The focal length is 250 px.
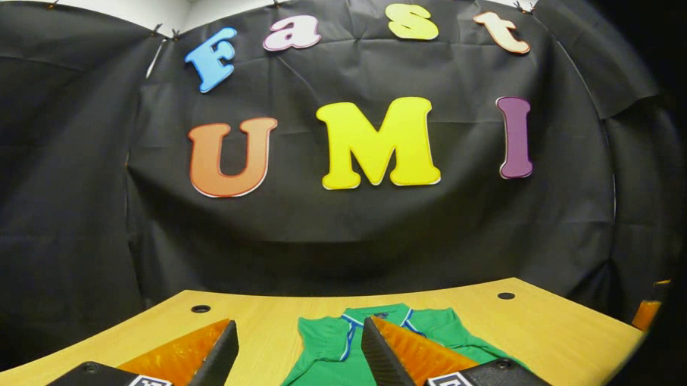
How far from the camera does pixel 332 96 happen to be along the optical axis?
2.241 feet

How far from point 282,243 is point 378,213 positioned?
0.928 ft

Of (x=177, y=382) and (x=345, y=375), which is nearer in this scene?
(x=177, y=382)

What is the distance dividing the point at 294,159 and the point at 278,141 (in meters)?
0.088

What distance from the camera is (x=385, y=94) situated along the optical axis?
65.2cm

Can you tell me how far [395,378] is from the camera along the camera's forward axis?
2.96 inches

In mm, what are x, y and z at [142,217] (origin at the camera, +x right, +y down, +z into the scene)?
(-698, 70, 634)

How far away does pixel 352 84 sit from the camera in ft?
2.196

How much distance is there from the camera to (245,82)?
733 mm

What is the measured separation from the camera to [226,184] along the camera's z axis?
0.680m

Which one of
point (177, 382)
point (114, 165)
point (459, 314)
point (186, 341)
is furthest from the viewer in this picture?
point (114, 165)

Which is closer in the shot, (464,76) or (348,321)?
(348,321)

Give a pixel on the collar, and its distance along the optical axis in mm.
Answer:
(388, 312), 498 mm

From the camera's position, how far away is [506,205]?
0.611 metres

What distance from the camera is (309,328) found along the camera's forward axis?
16.96 inches

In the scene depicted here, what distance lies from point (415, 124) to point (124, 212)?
0.999 metres

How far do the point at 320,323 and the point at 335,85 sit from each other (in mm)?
738

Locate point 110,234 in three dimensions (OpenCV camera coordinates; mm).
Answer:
(-771, 121, 520)
